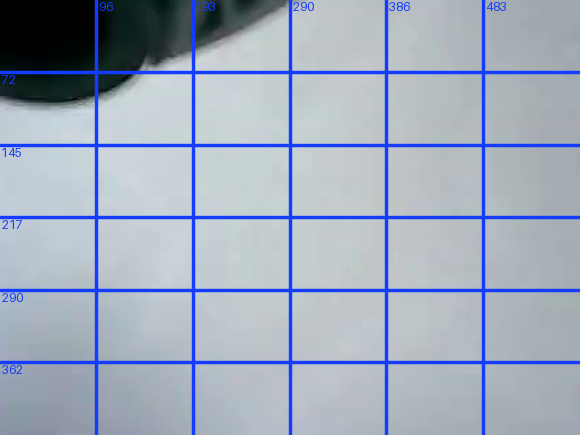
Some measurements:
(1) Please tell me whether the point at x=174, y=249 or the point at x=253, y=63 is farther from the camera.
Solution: When the point at x=174, y=249 and the point at x=253, y=63 are compared by camera distance, the farther is the point at x=174, y=249.
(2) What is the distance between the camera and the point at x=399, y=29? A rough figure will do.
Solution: Seen from the camera, the point at x=399, y=29 lies at a depth of 151 mm.
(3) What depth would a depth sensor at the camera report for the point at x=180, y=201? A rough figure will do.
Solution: The point at x=180, y=201 has a depth from the camera of 180 mm.
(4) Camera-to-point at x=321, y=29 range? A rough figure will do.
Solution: In this image, the depth of the point at x=321, y=29 is roughly 153 mm.
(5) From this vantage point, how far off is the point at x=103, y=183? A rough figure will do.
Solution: The distance between the lens and the point at x=103, y=183 is 180 mm.
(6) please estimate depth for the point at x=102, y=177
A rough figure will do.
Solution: Measured from the camera, the point at x=102, y=177 is 179 mm away.
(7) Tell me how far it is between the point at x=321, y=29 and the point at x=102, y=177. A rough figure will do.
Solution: distance from the point at x=321, y=29 to the point at x=102, y=177 is roughly 74 mm
